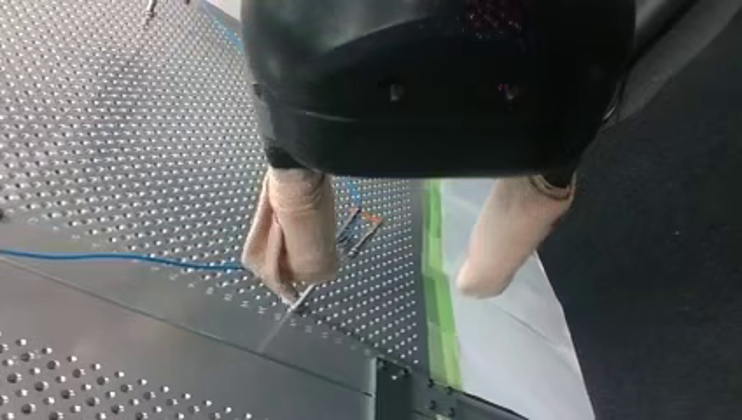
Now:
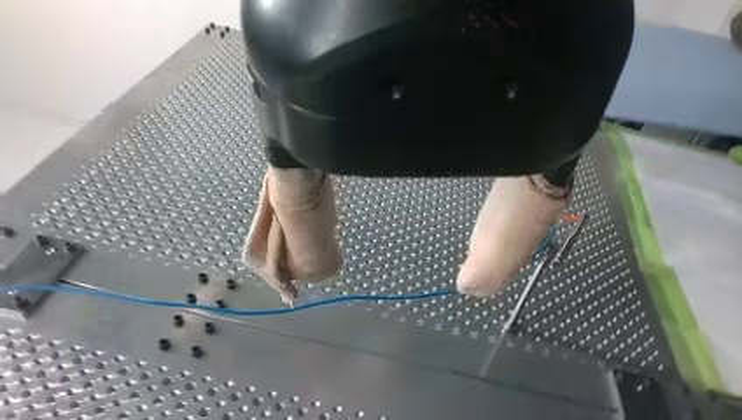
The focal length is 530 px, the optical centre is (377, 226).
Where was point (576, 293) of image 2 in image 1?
[364, 284]
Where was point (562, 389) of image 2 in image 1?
[330, 371]
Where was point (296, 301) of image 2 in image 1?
[77, 248]
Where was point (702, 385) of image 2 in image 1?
[445, 381]
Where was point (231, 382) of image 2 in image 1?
out of view
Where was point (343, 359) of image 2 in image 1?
[117, 317]
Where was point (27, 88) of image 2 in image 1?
out of view
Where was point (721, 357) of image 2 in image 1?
[465, 359]
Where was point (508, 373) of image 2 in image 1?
[284, 351]
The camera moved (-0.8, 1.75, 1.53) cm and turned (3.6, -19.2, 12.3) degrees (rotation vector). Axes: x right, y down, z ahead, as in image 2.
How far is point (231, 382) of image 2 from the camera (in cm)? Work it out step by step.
Match in image 1: out of view, so can't triangulate
Depth: about 48.1 cm
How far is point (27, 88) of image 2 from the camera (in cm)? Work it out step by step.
Match in image 1: out of view, so can't triangulate
Depth: about 178.5 cm
